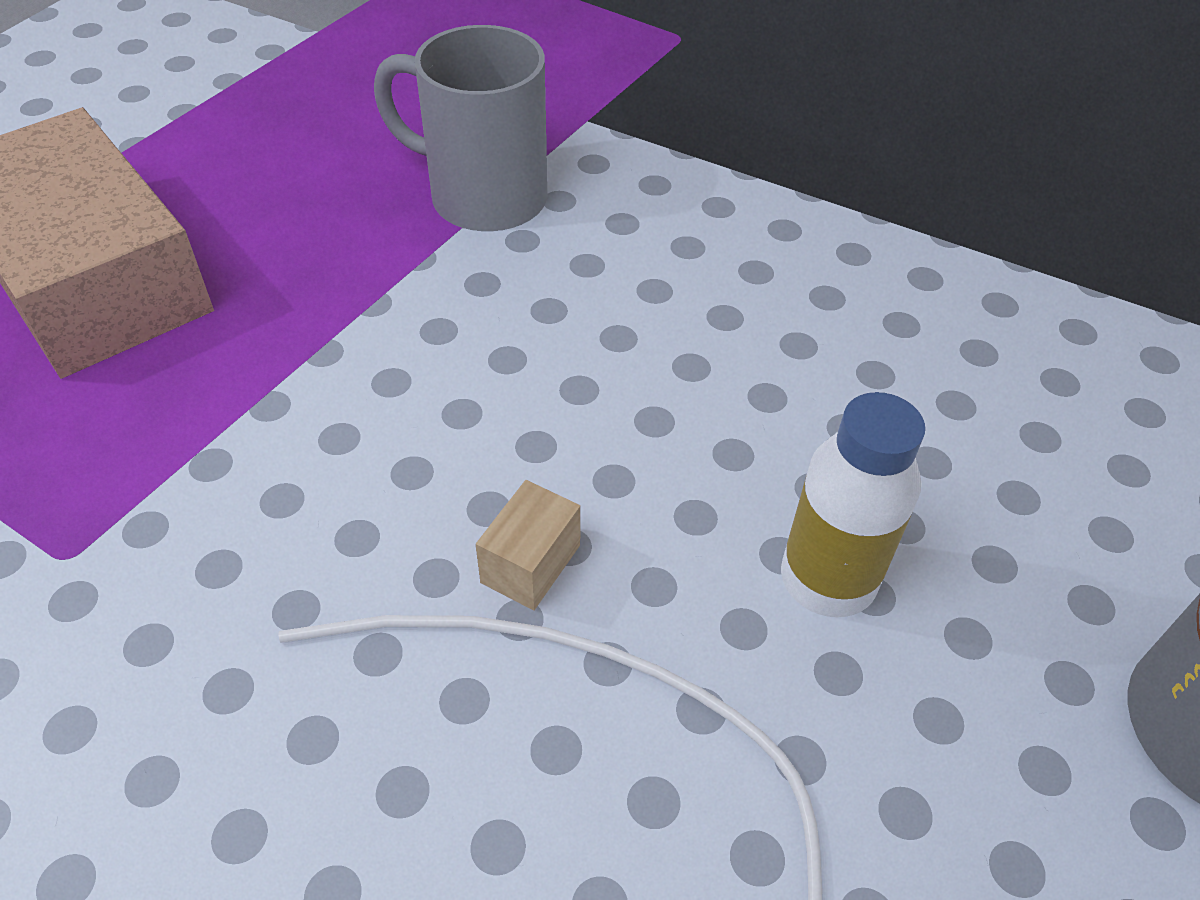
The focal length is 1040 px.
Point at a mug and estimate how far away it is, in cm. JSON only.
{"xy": [476, 127], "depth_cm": 55.6}
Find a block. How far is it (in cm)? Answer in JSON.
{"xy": [529, 544], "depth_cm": 43.5}
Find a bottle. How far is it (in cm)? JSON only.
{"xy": [854, 506], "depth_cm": 39.4}
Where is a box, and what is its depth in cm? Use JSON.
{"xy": [89, 245], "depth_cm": 51.0}
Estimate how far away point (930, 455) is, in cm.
51.0
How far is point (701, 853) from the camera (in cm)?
38.7
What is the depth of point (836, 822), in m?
0.40
